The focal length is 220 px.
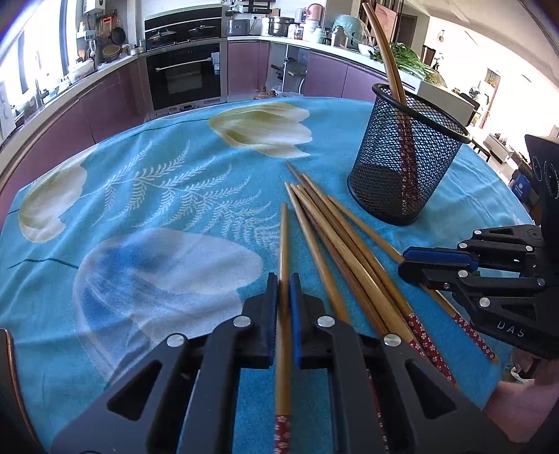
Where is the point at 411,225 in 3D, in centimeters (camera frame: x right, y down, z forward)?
(11.8, 0.0, 17.2)

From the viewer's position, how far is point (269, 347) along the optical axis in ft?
0.23

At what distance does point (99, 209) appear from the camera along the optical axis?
0.15 m

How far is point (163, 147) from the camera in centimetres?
19.7

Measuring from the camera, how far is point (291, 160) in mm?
210

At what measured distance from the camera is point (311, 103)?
11.52 inches

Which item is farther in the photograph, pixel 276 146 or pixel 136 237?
pixel 276 146

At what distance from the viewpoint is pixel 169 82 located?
1608mm

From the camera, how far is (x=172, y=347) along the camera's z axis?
0.06 m

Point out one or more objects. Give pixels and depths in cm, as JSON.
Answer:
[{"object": "oven", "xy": [185, 73], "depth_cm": 161.5}, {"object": "blue cloth", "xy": [157, 196], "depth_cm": 16.4}]

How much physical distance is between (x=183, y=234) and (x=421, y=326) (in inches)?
7.03

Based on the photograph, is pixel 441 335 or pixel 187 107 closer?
pixel 441 335

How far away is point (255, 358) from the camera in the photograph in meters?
0.07

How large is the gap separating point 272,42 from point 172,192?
6.776ft

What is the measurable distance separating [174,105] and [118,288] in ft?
7.94

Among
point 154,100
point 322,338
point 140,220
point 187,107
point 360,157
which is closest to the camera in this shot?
point 322,338

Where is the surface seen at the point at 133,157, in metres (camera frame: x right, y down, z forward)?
(-0.160, -0.074, 0.183)

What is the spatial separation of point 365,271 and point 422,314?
5.7 centimetres
